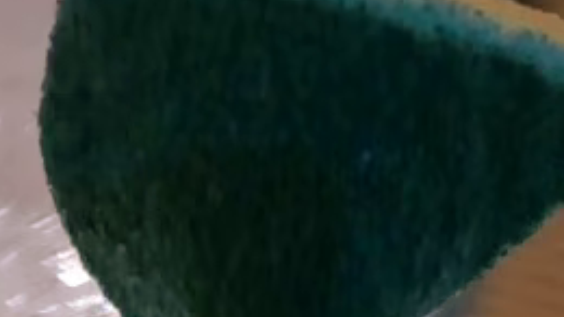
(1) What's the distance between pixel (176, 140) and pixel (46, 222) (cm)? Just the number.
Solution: 14.5
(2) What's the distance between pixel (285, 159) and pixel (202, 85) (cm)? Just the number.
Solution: 1.4
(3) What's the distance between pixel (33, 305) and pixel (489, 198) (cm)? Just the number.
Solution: 17.8
